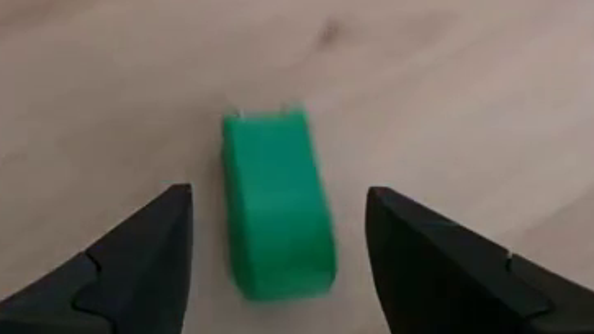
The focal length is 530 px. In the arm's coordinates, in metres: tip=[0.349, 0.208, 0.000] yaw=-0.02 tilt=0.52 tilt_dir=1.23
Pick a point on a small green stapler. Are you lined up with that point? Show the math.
Small green stapler: at (275, 203)
Going straight down, the gripper lands at: (285, 211)
Error right in the picture: about -0.004 m
Error up in the picture: about 0.002 m
Picture right, in the arm's axes = (cos(yaw), sin(yaw)) = (cos(-0.02), sin(-0.02)) = (1.000, -0.020)
Picture up, in the arm's axes = (-sin(yaw), cos(yaw)) = (0.020, 1.000)
Move = error right * picture right + error up * picture up = -0.004 * (1.000, -0.020) + 0.002 * (0.020, 1.000) = (-0.004, 0.002) m
New position = tip + move = (0.349, 0.208) + (-0.004, 0.002) = (0.345, 0.210) m
Distance to move = sqrt((-0.004)^2 + 0.002^2) = 0.004 m
Lined up (within 0.02 m)? 0.004 < 0.02, so yes
